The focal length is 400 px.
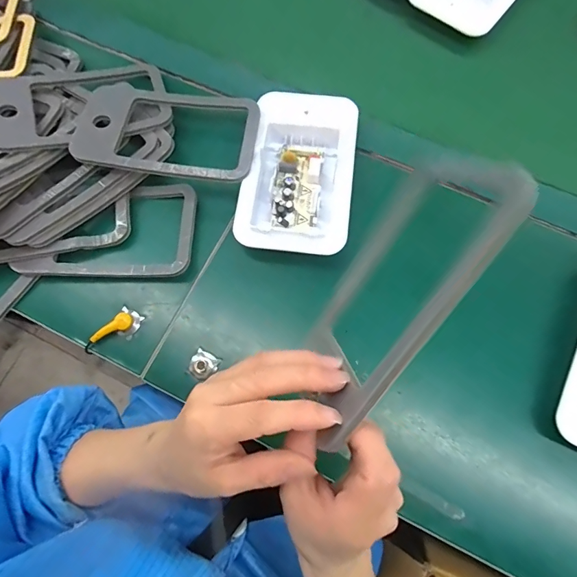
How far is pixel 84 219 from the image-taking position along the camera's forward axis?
1.248ft

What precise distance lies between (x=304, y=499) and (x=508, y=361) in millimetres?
259

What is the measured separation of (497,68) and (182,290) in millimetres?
433

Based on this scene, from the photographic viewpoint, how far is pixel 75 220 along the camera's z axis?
14.85 inches

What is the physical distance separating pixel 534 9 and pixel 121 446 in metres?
0.625

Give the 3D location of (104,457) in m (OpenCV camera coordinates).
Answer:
(-0.130, 0.119, 0.277)

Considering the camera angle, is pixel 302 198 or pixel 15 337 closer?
pixel 302 198

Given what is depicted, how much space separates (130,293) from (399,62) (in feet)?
1.383

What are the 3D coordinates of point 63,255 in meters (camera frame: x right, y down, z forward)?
(-0.214, -0.031, 0.377)

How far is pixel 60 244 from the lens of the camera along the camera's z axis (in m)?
0.375

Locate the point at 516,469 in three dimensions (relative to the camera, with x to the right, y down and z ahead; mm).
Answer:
(193, 153, 330)

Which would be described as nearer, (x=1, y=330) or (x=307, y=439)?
(x=307, y=439)

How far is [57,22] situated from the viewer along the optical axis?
1.600ft

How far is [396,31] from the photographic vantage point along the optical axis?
485mm

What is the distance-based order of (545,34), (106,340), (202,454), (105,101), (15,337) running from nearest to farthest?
(202,454), (106,340), (105,101), (545,34), (15,337)

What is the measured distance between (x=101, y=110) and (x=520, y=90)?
461 millimetres

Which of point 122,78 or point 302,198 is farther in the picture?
point 122,78

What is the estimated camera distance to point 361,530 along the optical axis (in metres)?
0.194

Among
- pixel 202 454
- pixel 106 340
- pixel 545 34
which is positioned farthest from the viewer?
pixel 545 34

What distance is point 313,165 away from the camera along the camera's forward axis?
0.382 m

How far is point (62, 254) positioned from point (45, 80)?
0.197m

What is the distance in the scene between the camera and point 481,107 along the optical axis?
0.480 m

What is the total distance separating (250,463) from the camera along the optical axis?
216 mm
